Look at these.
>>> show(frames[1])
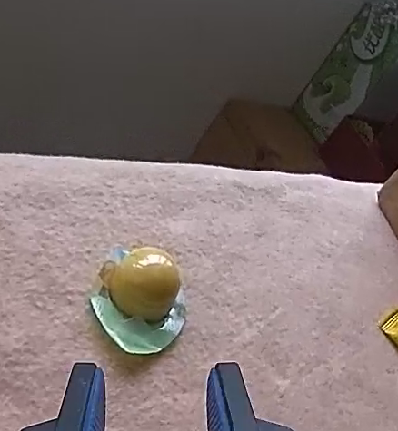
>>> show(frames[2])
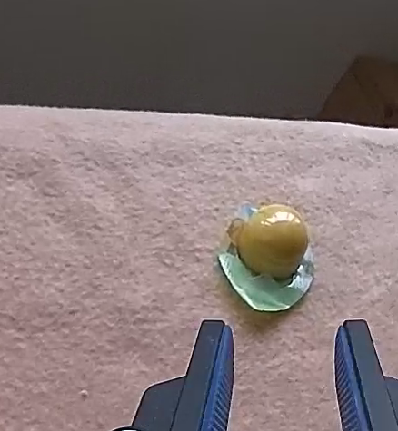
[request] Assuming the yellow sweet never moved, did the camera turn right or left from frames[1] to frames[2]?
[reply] left
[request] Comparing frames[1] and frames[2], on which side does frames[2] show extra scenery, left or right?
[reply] left
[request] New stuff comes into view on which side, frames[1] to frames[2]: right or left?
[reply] left
